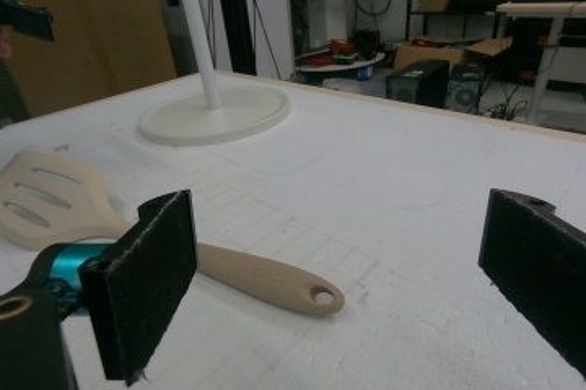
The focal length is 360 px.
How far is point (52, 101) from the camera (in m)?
1.57
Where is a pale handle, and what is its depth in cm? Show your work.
Position in the image: (275, 281)
Endpoints: (263, 299), (275, 262)
Apparent span = √((275 - 263)² + (299 - 262)²) = 39 px
Real span ≈ 2.2 cm
Distance = focal length · real span / apparent span = 360 · 2.2 / 39 = 20.3 cm
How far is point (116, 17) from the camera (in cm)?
167.5
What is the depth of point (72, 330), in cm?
20.3
